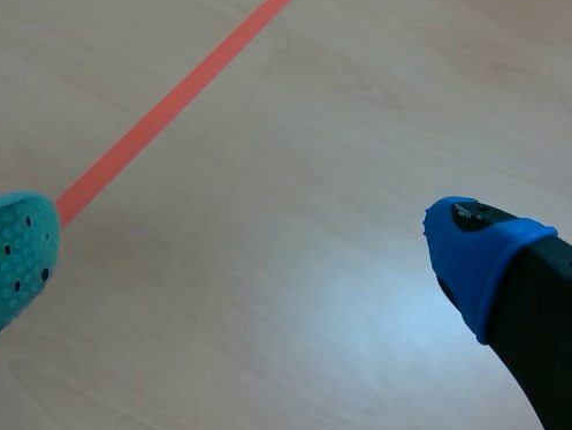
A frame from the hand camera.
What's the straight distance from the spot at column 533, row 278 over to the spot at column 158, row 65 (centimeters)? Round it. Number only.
39

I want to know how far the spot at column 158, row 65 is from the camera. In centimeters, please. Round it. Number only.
40

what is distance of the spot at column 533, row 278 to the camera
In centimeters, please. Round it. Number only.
8

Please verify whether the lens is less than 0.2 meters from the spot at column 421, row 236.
no

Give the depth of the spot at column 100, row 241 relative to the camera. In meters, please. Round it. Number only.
0.31

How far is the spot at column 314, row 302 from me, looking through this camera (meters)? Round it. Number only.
0.31

